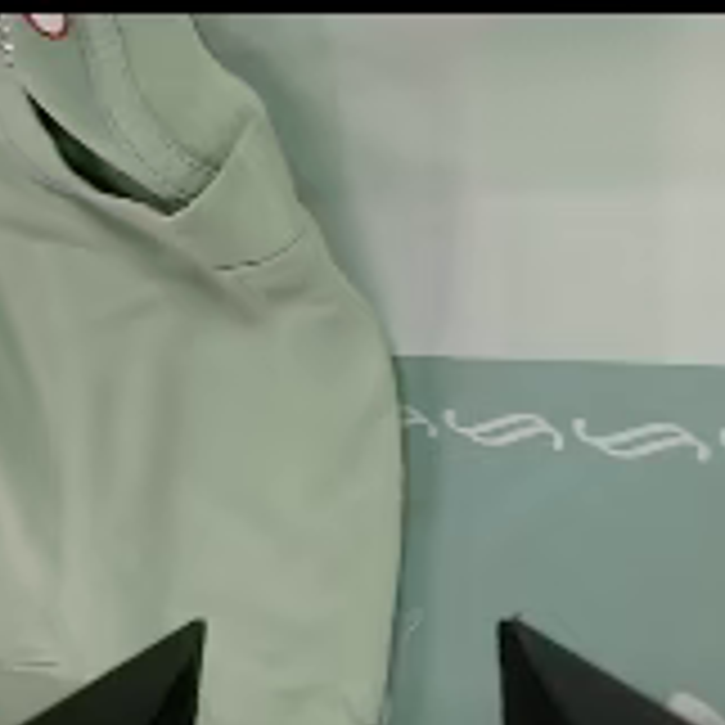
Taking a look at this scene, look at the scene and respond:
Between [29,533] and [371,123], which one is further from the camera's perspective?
[29,533]

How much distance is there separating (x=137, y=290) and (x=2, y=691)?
0.641 ft

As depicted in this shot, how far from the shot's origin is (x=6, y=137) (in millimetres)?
314

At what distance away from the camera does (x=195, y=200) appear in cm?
28.6

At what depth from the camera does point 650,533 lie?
0.863ft

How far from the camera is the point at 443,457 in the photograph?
11.23 inches

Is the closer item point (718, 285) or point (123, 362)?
point (718, 285)

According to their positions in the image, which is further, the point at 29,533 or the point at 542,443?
the point at 29,533

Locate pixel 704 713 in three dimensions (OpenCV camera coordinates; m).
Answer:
(0.091, 0.094, 0.271)

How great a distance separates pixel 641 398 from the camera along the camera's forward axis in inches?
10.00

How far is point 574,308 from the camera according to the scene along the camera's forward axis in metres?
0.256

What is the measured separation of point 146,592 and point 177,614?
1.4 cm

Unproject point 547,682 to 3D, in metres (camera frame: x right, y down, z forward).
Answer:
(0.029, 0.051, 0.161)

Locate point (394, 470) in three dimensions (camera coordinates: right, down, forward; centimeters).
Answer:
(0.9, 3.1, 29.2)

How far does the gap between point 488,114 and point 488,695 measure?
0.166 m

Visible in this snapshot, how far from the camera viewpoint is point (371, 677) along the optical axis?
1.052 feet

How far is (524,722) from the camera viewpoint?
0.571 feet

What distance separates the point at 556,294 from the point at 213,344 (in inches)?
4.21

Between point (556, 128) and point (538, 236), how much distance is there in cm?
2.5

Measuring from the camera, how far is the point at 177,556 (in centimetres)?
34.3
